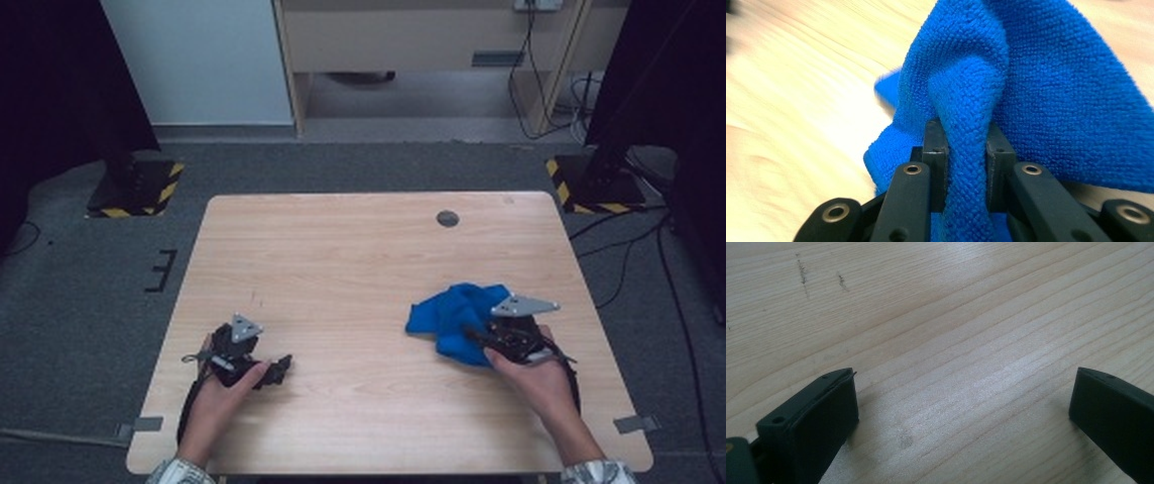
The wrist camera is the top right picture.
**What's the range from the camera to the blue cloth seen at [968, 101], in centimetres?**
8.5 centimetres

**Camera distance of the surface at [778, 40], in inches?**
10.6 inches

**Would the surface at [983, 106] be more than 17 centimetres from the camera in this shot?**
No

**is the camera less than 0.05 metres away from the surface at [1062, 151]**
No

